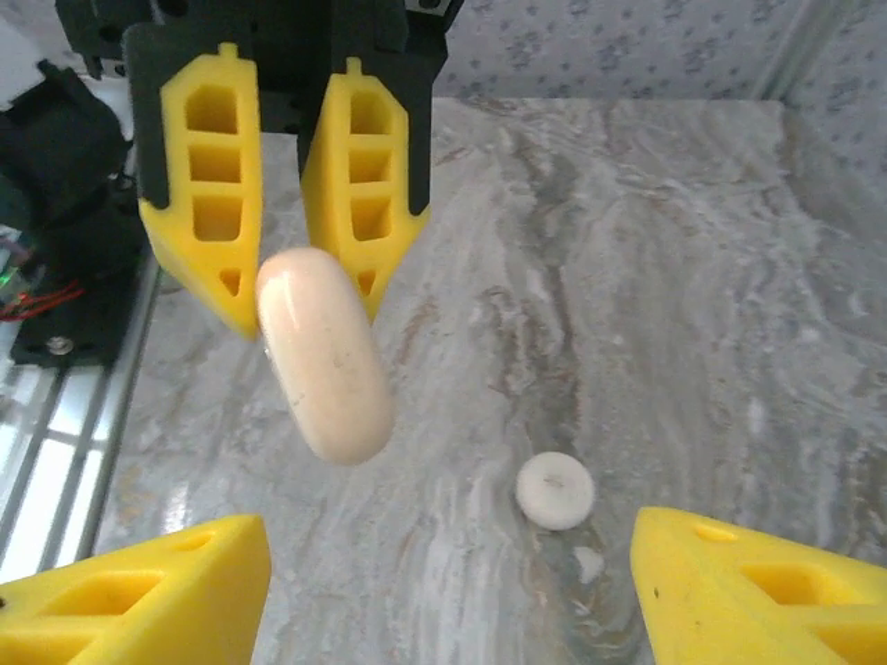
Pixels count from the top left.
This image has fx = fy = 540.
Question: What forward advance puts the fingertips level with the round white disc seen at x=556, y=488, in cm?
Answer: 19.0 cm

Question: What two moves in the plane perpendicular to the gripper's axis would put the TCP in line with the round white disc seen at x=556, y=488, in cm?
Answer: right: 6.7 cm, then down: 16.1 cm

